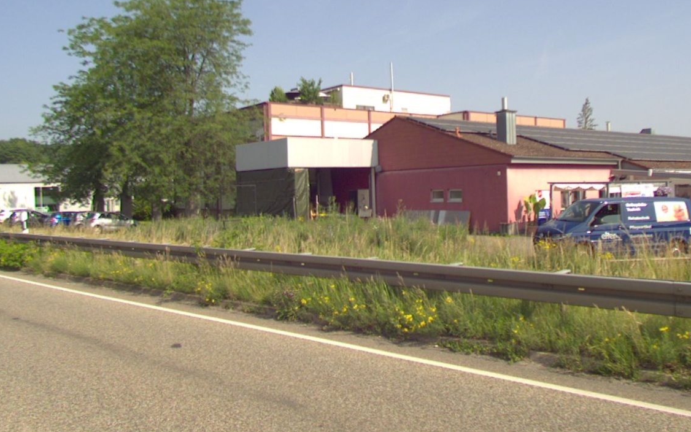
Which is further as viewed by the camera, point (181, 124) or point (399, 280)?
point (181, 124)

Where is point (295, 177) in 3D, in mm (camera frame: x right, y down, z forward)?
(-2565, -1917, 31545)

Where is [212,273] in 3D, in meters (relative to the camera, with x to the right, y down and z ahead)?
(-2.22, 0.93, 10.32)

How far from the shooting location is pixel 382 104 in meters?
61.3

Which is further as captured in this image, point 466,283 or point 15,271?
point 15,271

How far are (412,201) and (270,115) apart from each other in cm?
2025

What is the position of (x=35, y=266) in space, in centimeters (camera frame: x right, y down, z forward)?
(-711, 110, 1432)

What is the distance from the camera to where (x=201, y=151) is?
40.5 meters

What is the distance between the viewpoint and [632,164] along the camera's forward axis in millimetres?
32711

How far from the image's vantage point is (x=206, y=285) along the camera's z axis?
9829 millimetres

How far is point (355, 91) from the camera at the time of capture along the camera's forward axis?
59.1 meters

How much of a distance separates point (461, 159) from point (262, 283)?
22.5 m

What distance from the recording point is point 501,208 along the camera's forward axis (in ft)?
92.9

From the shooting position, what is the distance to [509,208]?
28.0 metres

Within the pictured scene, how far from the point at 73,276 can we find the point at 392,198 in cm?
2307

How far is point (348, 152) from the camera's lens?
34.0m

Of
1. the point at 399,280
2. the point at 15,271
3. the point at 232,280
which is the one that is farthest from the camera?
the point at 15,271

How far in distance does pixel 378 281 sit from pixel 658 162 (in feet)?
109

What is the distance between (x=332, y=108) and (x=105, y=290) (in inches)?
1873

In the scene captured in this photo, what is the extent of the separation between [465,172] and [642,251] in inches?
616

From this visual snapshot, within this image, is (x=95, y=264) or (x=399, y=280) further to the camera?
(x=95, y=264)

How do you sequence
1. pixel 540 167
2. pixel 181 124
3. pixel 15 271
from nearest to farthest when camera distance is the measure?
1. pixel 15 271
2. pixel 540 167
3. pixel 181 124

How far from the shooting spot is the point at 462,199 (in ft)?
99.0
